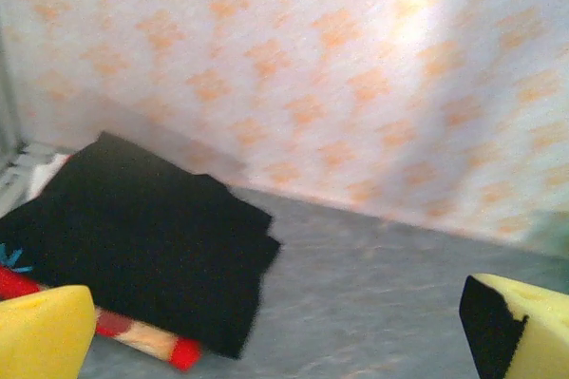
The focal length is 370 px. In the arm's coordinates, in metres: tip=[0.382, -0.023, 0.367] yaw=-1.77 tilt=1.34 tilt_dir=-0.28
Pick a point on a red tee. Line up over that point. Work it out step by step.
Red tee: at (152, 339)
Spot straight below the gripper: below the image
Offset right in the image ≈ -0.032 m
Offset up in the image ≈ 0.119 m
Image right, in the arm's axes = (cos(yaw), sin(yaw)) = (cos(-1.77), sin(-1.77)) = (-0.198, -0.980)
Image up, in the arm's axes = (-sin(yaw), cos(yaw)) = (0.980, -0.198)
Move = offset right × image right + offset up × image up = -0.032 × (-0.198, -0.980) + 0.119 × (0.980, -0.198) = (0.123, 0.008) m
Target = tip + move = (0.382, -0.023) + (0.123, 0.008) = (0.505, -0.015) m
Distance to move = √(0.123² + 0.008²) = 0.123 m
Lined up before the move (within 0.02 m)? 0.123 ≥ 0.02, so no
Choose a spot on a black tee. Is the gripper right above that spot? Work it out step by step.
Black tee: at (142, 240)
Spot straight below the gripper: below the image
Offset right in the image ≈ -0.066 m
Offset up in the image ≈ 0.202 m
Image right, in the arm's axes = (cos(yaw), sin(yaw)) = (cos(-1.77), sin(-1.77)) = (-0.198, -0.980)
Image up, in the arm's axes = (-sin(yaw), cos(yaw)) = (0.980, -0.198)
Move = offset right × image right + offset up × image up = -0.066 × (-0.198, -0.980) + 0.202 × (0.980, -0.198) = (0.211, 0.025) m
Target = tip + move = (0.382, -0.023) + (0.211, 0.025) = (0.593, 0.002) m
Distance to move = √(0.211² + 0.025²) = 0.212 m
Lined up (within 0.02 m)? 0.212 ≥ 0.02, so no
